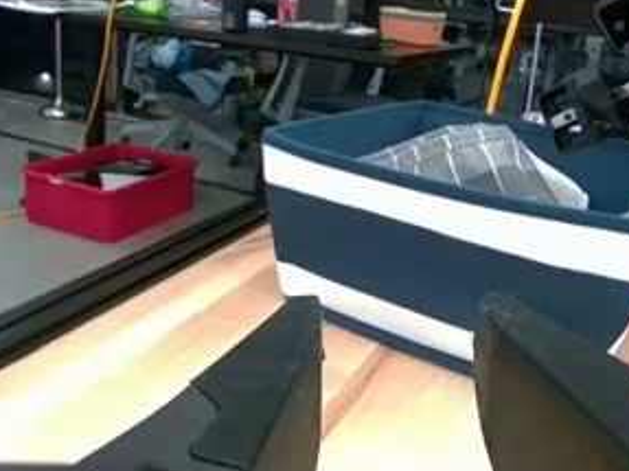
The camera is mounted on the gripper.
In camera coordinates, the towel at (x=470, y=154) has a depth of 0.574 m.
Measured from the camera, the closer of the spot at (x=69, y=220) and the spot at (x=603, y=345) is the spot at (x=603, y=345).
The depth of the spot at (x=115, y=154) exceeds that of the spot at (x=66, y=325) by 2.637 m.
